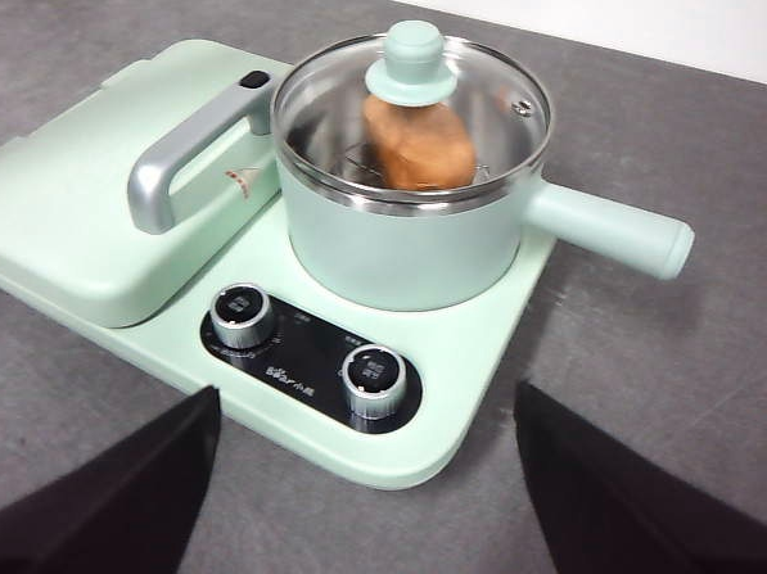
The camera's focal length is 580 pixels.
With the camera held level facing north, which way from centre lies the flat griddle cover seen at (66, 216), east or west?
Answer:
West
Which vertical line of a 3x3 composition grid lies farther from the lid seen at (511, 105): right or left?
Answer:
Left
